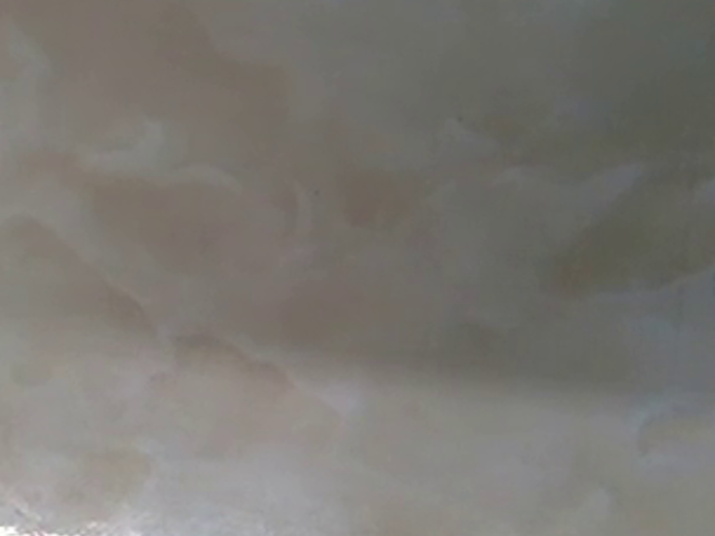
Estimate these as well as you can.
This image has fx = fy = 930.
[request] camera to the spot at (673, 365) distance pls
(in centimetres)
[reply] 14.2
[request] Can you tell how far the spot at (499, 250) is from the camera, in centimetres?
[reply] 13.9
[request] Estimate the camera's range to the spot at (12, 74). (in centimetres)
[reply] 13.2
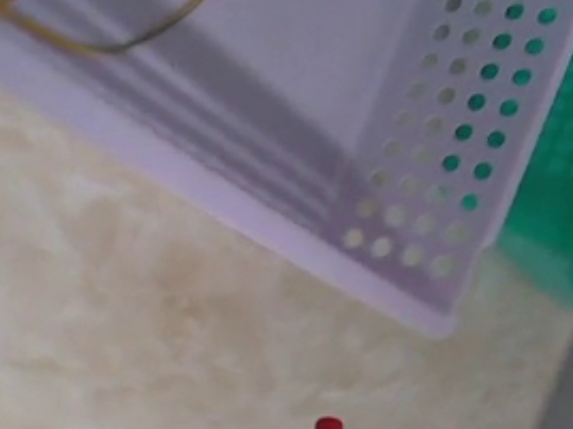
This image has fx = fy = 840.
[request] camera to the spot at (512, 297) distance pls
(in centimetres)
[reply] 56.8
[request] Can you tell how far the spot at (114, 152) is from the camera, in centimetres?
[reply] 19.4
[request] Estimate the camera's range to the spot at (26, 346). (in centimetres)
[reply] 28.6
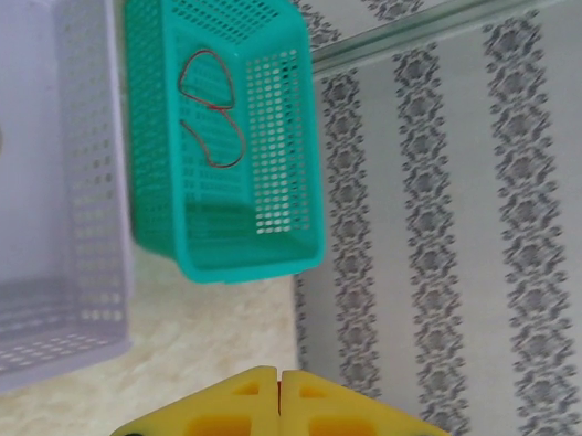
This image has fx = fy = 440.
[request] camera to the spot at (4, 433) distance pls
(in centimetres)
[reply] 33.4
[request] Can you tell how far the spot at (135, 425) is from the camera, in centimetres?
[reply] 6.6
[request] Estimate the camera's range to the spot at (203, 405). (in centimetres)
[reply] 7.2
